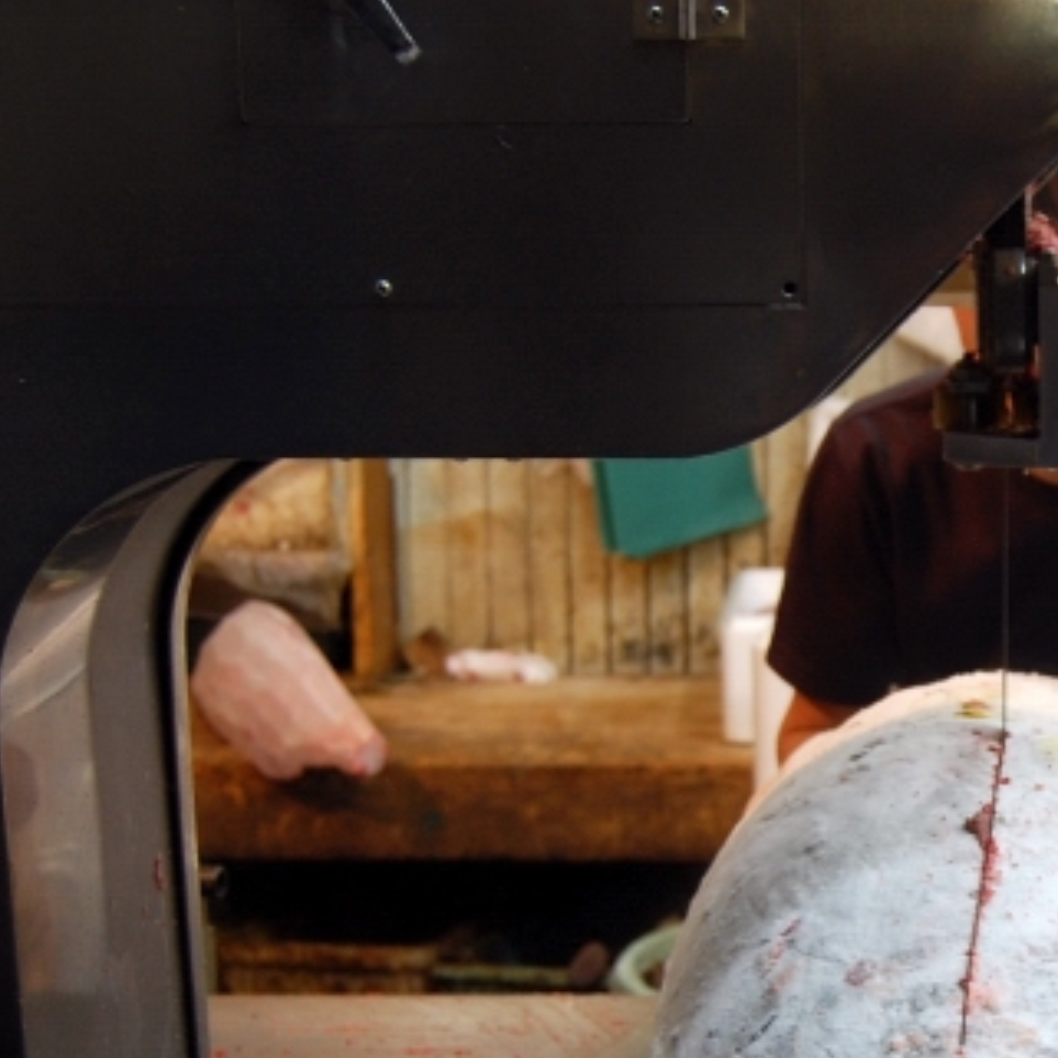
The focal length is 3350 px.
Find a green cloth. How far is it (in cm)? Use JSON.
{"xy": [674, 502], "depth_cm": 401.5}
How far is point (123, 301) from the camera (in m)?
2.14
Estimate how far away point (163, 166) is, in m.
2.13
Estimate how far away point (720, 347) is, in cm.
213.0
